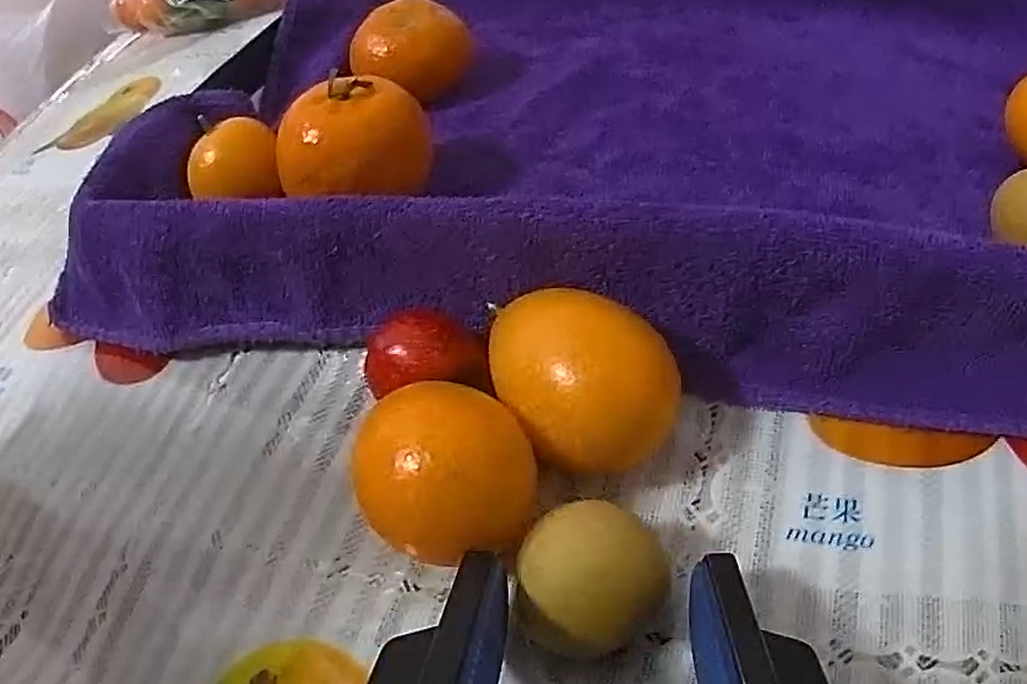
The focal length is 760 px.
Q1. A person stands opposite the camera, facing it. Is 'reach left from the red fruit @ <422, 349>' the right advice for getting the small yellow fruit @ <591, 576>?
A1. Yes

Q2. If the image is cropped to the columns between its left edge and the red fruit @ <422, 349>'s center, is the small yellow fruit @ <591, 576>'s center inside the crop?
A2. No

